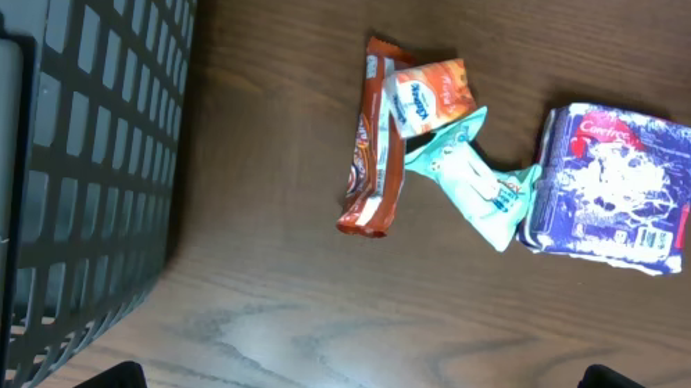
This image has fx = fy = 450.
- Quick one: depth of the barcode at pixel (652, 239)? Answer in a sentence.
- It's roughly 14.4 inches from the lens.
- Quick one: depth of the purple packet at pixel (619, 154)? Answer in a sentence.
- It's roughly 14.2 inches from the lens.
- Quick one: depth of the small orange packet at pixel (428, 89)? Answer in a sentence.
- It's roughly 14.3 inches from the lens.
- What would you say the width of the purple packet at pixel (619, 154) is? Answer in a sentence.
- It's about 4.8 inches across.
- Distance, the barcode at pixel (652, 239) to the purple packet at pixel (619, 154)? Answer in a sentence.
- They're about 2.9 inches apart.
